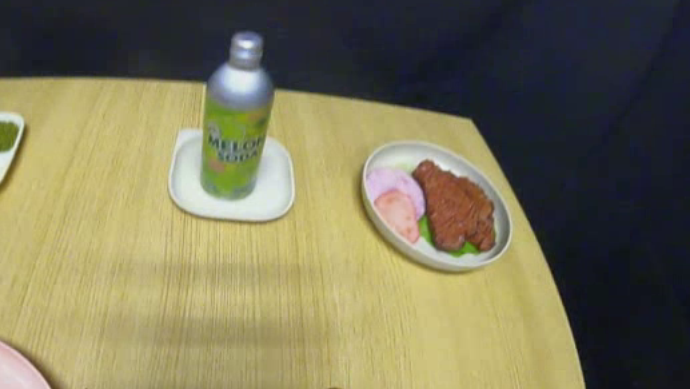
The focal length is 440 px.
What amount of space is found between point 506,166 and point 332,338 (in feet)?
2.236

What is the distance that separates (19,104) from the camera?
481 mm

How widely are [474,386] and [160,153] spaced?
455 millimetres

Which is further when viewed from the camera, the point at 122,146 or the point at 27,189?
the point at 122,146

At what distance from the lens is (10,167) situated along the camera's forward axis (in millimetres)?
400

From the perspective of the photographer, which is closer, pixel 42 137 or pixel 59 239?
pixel 59 239

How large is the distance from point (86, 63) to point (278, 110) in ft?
1.145

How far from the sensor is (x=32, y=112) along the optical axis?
1.561 feet

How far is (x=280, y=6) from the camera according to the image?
23.80 inches

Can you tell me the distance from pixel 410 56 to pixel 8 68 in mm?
710

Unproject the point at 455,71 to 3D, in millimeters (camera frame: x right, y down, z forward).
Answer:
(211, -249, 748)

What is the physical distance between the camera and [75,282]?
333mm

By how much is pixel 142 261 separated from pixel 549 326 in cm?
46.3

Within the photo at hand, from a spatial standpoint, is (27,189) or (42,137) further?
(42,137)

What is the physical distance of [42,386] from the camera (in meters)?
0.240

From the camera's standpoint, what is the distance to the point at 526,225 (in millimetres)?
582

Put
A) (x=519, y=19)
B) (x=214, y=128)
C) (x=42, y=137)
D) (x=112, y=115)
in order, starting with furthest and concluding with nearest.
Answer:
(x=519, y=19) > (x=112, y=115) > (x=42, y=137) > (x=214, y=128)

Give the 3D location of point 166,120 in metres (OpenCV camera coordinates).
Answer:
(-0.228, -0.114, 0.531)

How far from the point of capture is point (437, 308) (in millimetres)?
437

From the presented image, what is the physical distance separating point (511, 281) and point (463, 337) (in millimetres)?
122

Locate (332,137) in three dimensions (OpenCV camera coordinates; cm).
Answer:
(-1.4, -8.9, 59.5)

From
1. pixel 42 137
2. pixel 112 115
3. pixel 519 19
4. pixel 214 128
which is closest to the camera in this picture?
pixel 214 128

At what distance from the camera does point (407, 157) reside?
572 mm
